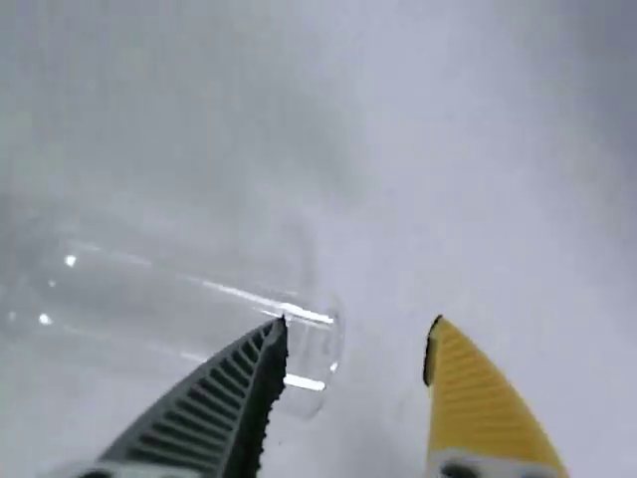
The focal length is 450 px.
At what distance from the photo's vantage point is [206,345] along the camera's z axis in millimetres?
157

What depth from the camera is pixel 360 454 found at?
0.174m

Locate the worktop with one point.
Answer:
(478, 149)

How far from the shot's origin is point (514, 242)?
18.3 centimetres

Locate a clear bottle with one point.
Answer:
[190,310]

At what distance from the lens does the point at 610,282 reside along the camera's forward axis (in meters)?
0.198

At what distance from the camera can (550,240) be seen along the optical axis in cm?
18.8

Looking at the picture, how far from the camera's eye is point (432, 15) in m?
0.163

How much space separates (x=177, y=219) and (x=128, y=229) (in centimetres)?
1.5

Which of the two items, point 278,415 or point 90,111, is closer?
point 90,111

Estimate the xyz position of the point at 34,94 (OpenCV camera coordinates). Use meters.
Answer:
(-0.084, -0.043, 0.135)

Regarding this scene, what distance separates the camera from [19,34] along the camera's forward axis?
13.1 cm

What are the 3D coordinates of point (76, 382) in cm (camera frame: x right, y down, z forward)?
(-7.8, 4.7, 14.7)

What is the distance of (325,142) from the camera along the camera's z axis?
157 millimetres

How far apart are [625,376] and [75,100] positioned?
9.82 inches

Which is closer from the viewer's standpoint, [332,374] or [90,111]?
[90,111]

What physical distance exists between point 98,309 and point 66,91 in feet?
0.225
